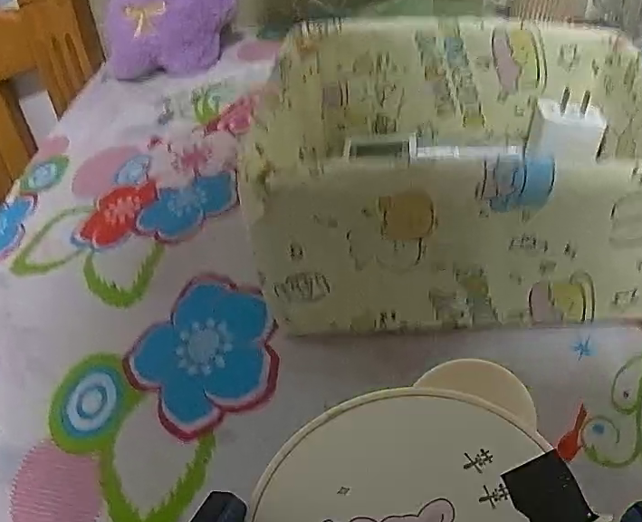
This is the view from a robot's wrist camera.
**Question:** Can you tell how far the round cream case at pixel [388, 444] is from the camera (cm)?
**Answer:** approx. 11.2cm

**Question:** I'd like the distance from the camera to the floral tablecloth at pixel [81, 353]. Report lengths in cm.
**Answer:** approx. 28.6cm

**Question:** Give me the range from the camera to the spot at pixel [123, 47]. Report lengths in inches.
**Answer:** approx. 19.8in

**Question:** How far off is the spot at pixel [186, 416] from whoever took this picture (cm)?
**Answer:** approx. 24.8cm

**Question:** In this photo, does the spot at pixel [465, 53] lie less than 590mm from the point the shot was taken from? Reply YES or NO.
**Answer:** YES

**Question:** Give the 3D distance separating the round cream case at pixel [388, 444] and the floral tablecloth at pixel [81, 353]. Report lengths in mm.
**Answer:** approx. 229mm

